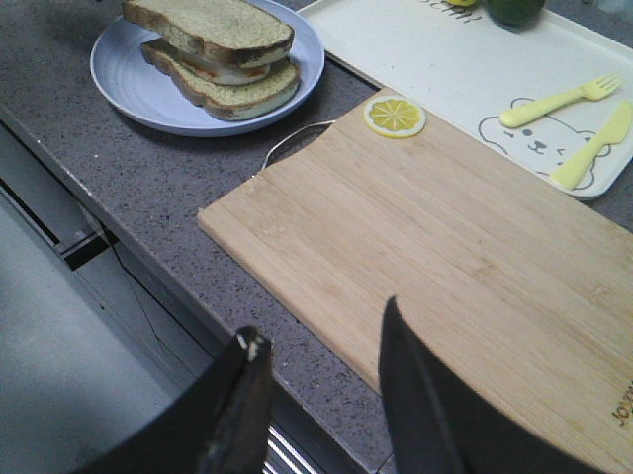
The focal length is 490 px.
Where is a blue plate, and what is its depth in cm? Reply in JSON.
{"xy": [131, 83], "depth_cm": 48.6}
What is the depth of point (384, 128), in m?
0.445
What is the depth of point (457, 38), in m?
0.572
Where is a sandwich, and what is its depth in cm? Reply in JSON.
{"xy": [223, 49], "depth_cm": 42.4}
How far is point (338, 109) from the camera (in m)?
0.489
